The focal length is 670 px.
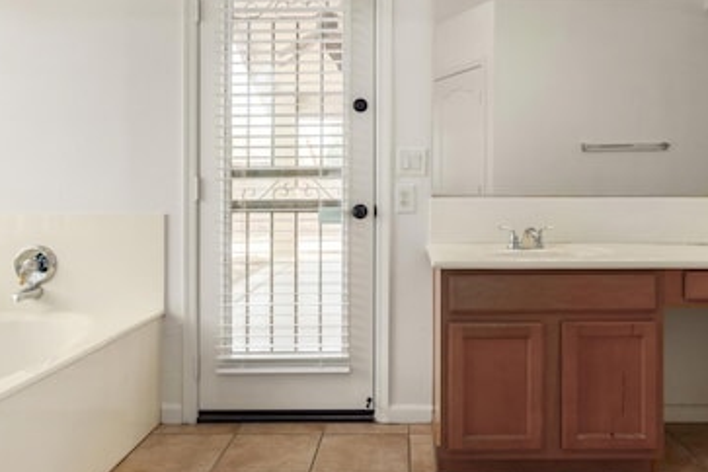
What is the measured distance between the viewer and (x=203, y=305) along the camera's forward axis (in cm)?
297

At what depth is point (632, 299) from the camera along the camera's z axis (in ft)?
7.48

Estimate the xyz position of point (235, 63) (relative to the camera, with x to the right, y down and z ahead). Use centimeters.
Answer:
(-50, -73, 284)

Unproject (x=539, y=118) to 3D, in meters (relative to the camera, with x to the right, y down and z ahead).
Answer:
(0.78, -0.49, 2.74)

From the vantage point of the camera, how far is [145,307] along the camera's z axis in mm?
2980

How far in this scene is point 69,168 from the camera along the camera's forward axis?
9.66 feet

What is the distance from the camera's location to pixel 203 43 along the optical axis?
113 inches

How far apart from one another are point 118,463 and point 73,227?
3.27 feet

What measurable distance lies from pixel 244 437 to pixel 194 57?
1584 millimetres

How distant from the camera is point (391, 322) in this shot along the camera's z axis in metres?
2.91

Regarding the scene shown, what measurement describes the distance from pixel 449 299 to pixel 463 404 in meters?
0.36

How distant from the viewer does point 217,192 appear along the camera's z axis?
2.92 metres

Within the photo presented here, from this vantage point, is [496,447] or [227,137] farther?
[227,137]

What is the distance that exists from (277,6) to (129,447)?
72.4 inches

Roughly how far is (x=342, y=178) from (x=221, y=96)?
2.03 ft

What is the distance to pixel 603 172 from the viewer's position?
2753 millimetres

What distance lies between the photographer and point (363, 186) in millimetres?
2879

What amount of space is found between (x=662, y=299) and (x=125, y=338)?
6.42ft

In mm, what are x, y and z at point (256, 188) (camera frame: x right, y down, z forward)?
(-411, -209, 2901)

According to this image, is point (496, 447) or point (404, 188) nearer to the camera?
point (496, 447)

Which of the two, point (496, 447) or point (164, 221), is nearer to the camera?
point (496, 447)
